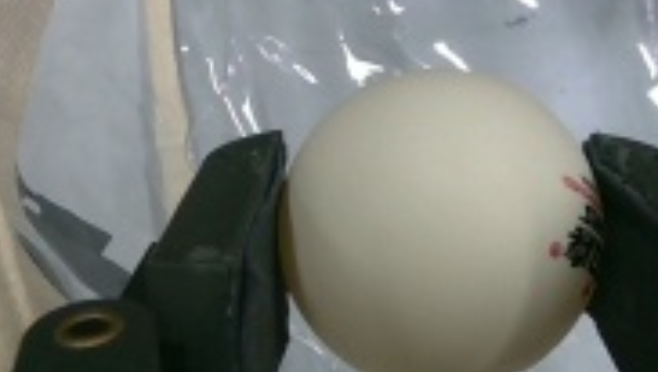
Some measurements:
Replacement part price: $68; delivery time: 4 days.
How far does the white ball seen at (439, 229) lie from the point of view of this shot in cm?
The estimated depth of the white ball seen at (439, 229) from the camera is 8.3 centimetres.
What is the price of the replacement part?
$68
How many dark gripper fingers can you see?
You can see two dark gripper fingers.
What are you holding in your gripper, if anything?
You are holding a round, off-white ball with red and black markings.
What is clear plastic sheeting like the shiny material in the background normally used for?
It is normally used for wrapping, packaging or covering things.
Find the distance between the spot at (265, 196) and the camera. In cm, please.
Measured from the camera, the spot at (265, 196) is 8.9 centimetres away.
